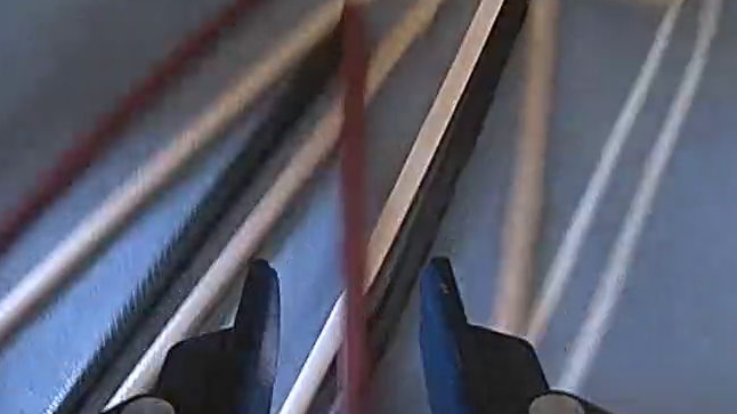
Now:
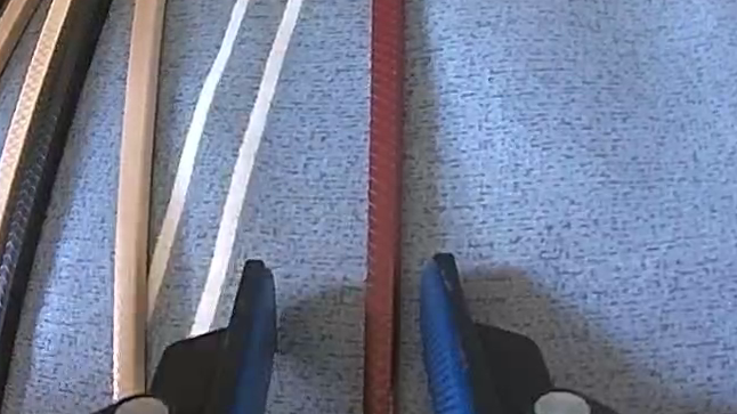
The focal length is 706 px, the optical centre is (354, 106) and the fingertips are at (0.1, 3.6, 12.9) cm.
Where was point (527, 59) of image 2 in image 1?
out of view
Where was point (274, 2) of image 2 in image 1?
[644, 150]
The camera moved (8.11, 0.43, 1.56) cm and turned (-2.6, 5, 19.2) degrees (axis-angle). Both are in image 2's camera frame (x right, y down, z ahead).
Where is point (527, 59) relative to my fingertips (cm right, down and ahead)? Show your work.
In image 1: out of view, so can't triangulate
Estimated depth ≈ 14.5 cm
Right of the camera ≈ 3.7 cm
Down from the camera ≈ -1.0 cm
Offset = (right, down, depth) - fingertips = (3.7, -1.0, 14.5) - (0.1, 3.6, 12.9) = (3.6, -4.6, 1.6) cm
Between the fingers? no
